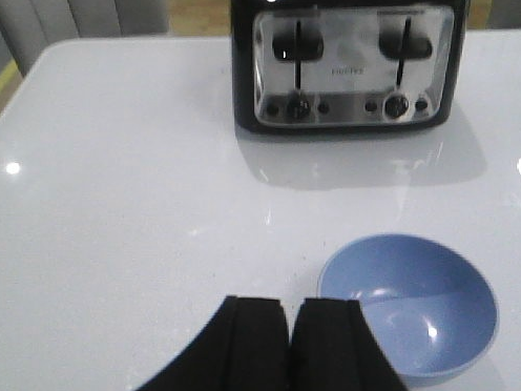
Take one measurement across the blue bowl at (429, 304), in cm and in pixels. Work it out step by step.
Physical size ~ 13.1 cm
Opposite edges: (355, 240), (476, 360)
Size in the image = sqrt((476 - 355)**2 + (360 - 240)**2) = 170 px
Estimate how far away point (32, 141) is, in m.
0.629
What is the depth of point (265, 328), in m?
0.103
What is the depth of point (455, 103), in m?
0.693
